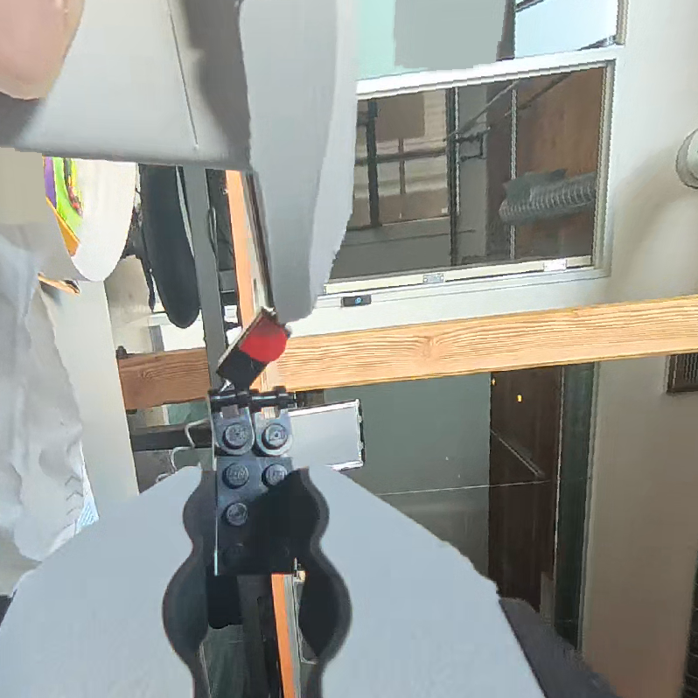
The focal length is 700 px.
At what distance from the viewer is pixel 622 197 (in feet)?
13.200

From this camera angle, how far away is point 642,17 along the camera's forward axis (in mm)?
3944

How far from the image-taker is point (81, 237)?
0.255 m

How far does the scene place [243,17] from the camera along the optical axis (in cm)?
9.9

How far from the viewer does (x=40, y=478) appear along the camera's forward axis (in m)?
0.251
